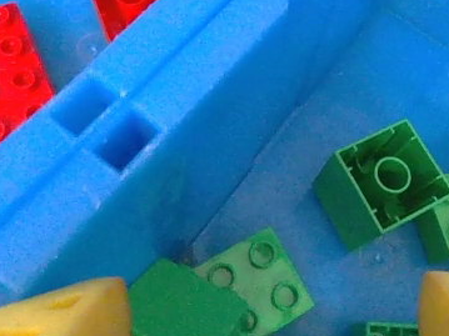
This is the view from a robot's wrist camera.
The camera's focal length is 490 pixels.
> To bring the red lego @ [1, 83] to the green brick @ [258, 269], should the robot move it toward the left or the right side of the image?
right
> If someone slid the red lego @ [1, 83] over to the green brick @ [258, 269], would it travel up or down in the frame?
down
